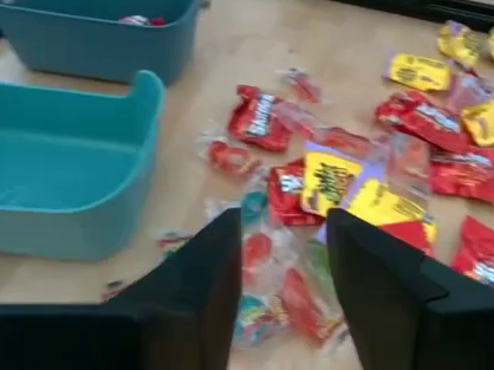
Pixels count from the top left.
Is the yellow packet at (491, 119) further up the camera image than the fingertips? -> Yes
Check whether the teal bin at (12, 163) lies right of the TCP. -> No
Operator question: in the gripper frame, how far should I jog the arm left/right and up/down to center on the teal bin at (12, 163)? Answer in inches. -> Left by 8.5 inches, then down by 2.2 inches
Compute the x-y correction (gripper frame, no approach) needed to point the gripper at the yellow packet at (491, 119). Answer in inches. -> Right by 9.7 inches, then down by 1.7 inches
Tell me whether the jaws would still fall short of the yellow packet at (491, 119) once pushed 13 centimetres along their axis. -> Yes
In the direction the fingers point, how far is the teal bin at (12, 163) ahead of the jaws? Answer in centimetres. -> ~20.4 centimetres
